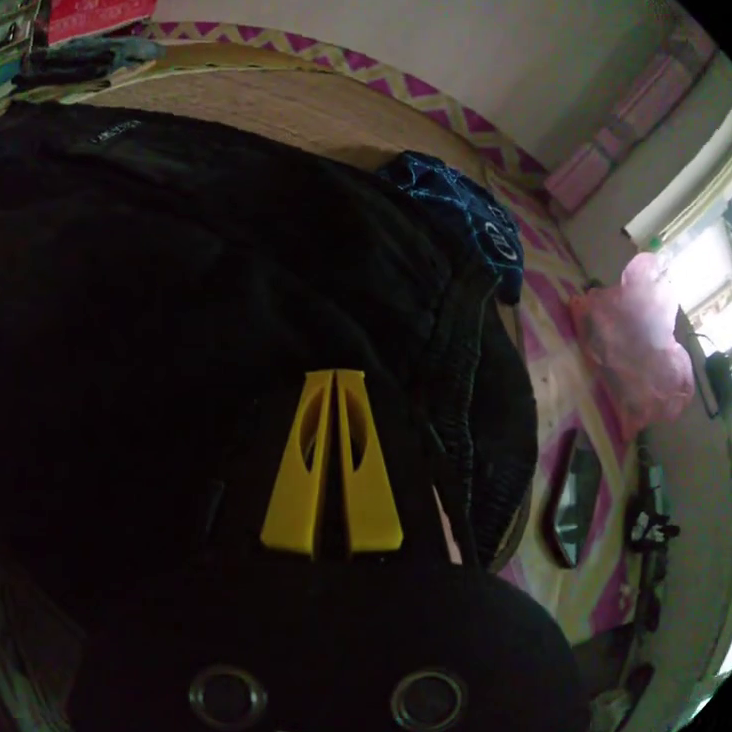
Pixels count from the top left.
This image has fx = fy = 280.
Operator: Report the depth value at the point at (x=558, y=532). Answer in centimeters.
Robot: 25.9
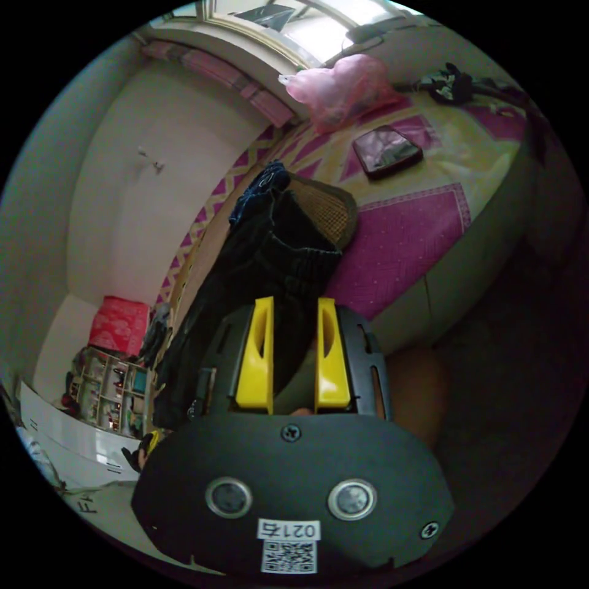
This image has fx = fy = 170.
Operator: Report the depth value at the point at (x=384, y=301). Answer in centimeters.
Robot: 15.7
